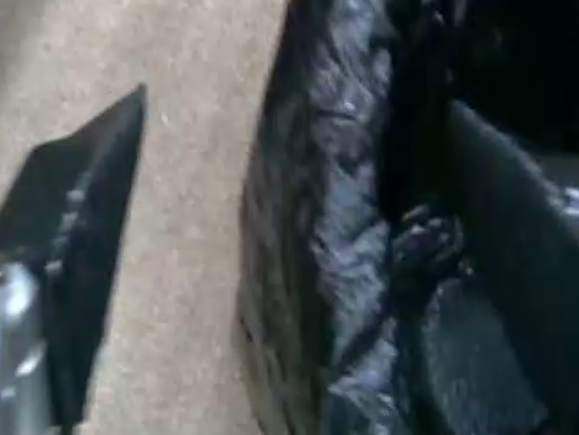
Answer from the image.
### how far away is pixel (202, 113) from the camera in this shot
Approx. 16.1 inches

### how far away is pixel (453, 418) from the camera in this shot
Approx. 14.6 inches

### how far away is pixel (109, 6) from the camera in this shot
Approx. 16.7 inches

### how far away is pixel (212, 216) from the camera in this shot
Approx. 15.4 inches

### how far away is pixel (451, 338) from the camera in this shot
Approx. 15.0 inches

